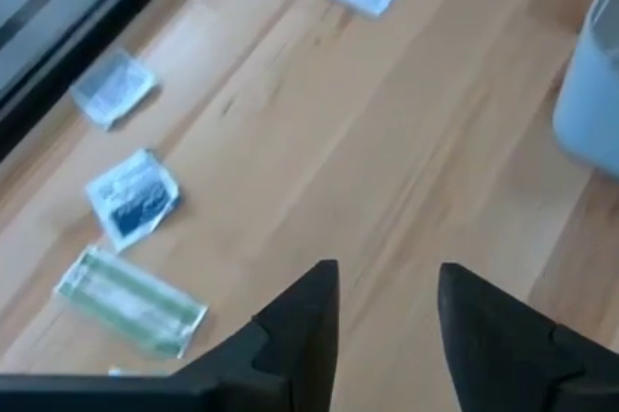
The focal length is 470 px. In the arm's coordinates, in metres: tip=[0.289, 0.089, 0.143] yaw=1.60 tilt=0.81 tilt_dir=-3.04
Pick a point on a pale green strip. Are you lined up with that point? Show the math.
Pale green strip: pixel (130, 298)
Spot straight below the gripper: (397, 368)
Error right in the picture ≈ -0.147 m
Error up in the picture ≈ 0.039 m
Picture right, in the arm's axes = (cos(yaw), sin(yaw)) = (cos(1.60), sin(1.60)) = (-0.029, 1.000)
Picture up, in the arm's axes = (-sin(yaw), cos(yaw)) = (-1.000, -0.029)
Move = error right · picture right + error up · picture up = -0.147 · (-0.029, 1.000) + 0.039 · (-1.000, -0.029) = (-0.035, -0.148) m
Target = tip + move = (0.289, 0.089) + (-0.035, -0.148) = (0.254, -0.059) m
Distance to move = √((-0.035)² + (-0.148)²) = 0.152 m
Lined up (within 0.02 m)? 0.152 ≥ 0.02, so no
